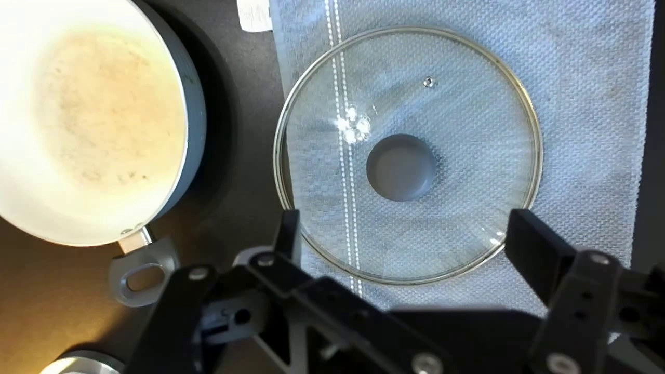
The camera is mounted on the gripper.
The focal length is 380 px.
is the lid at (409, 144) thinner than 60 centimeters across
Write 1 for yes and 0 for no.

1

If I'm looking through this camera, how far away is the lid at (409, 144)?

0.336 meters

